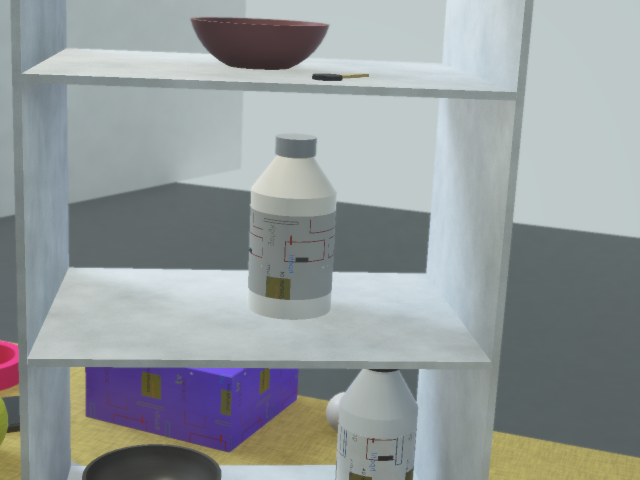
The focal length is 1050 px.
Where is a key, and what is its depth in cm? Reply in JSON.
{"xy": [337, 77], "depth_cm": 66.7}
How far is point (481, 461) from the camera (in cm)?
71.7
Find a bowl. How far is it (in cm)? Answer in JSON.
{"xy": [259, 41], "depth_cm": 69.5}
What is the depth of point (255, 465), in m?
0.929
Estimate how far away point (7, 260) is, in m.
4.094
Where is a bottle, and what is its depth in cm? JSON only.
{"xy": [377, 428], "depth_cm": 78.5}
